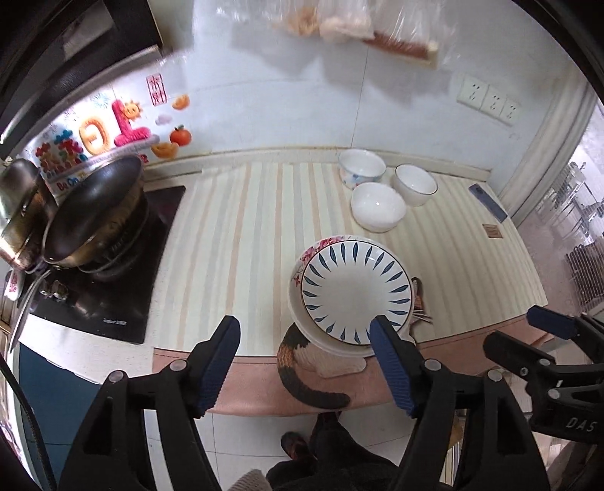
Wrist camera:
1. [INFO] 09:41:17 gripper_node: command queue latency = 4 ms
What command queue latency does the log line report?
The log line reports a command queue latency of 4 ms.
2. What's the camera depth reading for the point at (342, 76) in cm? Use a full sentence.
The estimated depth of the point at (342, 76) from the camera is 37.7 cm.
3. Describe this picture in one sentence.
A gripper's dark jaws reach toward a counter holding a patterned plate and three white bowls, with pans at the left and power outlets on the wall.
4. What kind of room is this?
A kitchen
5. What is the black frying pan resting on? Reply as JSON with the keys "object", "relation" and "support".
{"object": "black frying pan", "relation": "on", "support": "cooktop"}
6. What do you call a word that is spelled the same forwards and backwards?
A word spelled the same forwards and backwards is called a palindrome.
